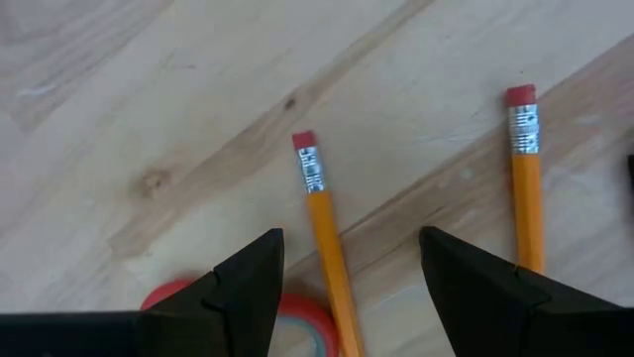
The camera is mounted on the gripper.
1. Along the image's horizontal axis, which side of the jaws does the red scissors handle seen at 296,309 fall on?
left
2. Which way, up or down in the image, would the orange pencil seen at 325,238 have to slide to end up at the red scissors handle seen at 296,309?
down
